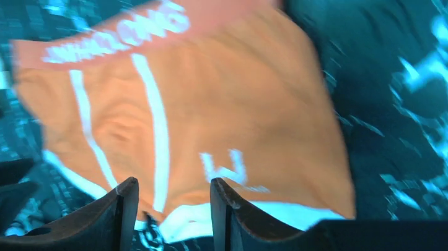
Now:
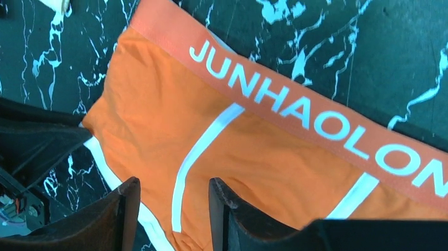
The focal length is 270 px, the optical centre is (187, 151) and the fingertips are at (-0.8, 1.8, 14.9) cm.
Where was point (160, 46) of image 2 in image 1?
[32, 67]
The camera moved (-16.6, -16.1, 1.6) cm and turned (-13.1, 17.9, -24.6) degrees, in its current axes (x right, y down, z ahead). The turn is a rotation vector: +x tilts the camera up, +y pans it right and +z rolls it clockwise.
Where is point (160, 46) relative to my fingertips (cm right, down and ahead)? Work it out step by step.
Match in image 1: (32, 67)
Lens distortion: small
Without the rotation = (32, 67) rotated by (13.1, -17.9, 24.6) degrees = (-52, -153)
Shift in x = -52 − 160 = -212 px
Pixels from centre = -52 − 187 = -239 px
Depth = (focal length × move right − pixels from centre × move ahead) ÷ shift = (270 × (-16.6) − (-239) × 1.6) ÷ (-212) = (-4482 − (-382.4)) ÷ (-212) = -4099.6 ÷ (-212) = 19.3 cm
Right of the camera = (x − centre x) × depth ÷ focal length = (160 − 187) × 19.3 ÷ 270 = -1.9 cm
Down from the camera = (y − centre y) × depth ÷ focal length = (46 − 151) × 19.3 ÷ 270 = -7.5 cm
From the fingertips = (right, down, depth) − fingertips = (-1.9, -7.5, 19.3) − (-0.8, 1.8, 14.9) = (-1.1, -9.3, 4.4) cm
Would closing now pinch that exact spot? no
